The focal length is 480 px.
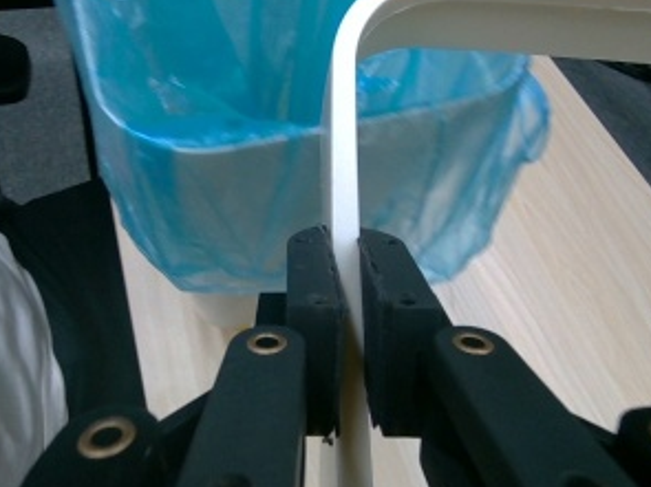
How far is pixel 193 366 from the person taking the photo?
0.408m

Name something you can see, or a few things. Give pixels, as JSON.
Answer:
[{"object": "lined bin", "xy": [206, 192]}]

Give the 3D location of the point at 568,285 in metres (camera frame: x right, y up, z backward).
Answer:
(0.248, -0.043, -0.505)

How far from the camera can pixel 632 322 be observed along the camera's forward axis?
497mm

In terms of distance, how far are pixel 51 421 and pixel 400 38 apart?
39.9 centimetres

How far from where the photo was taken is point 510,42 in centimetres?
17.7

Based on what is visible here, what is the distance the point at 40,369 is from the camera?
0.395 metres

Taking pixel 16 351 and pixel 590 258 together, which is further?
pixel 590 258

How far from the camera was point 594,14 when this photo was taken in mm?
167

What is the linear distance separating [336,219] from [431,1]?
9.6 cm

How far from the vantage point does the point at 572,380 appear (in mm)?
458

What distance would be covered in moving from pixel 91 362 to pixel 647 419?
0.460 m

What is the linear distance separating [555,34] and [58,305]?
0.463 metres

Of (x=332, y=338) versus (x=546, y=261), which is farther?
(x=546, y=261)

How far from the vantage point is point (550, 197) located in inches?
21.94

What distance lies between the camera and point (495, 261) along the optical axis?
1.660 ft

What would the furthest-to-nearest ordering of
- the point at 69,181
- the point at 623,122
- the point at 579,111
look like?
1. the point at 623,122
2. the point at 69,181
3. the point at 579,111

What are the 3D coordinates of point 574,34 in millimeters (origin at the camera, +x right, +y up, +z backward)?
(88, 74, -173)
